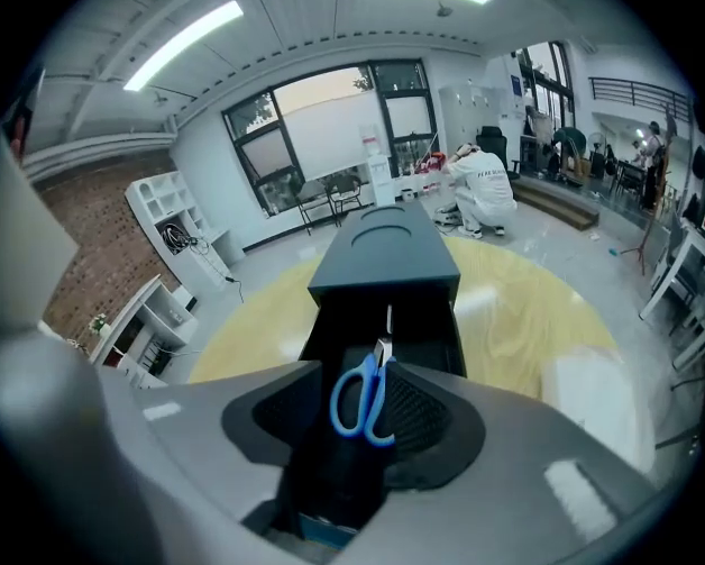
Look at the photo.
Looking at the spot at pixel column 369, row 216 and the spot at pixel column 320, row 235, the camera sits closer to the spot at pixel column 369, row 216.
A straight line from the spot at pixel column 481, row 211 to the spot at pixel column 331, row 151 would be 7.9 feet long.
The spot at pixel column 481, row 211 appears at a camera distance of 3.9 feet.
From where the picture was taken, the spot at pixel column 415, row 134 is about 7.2 feet away.
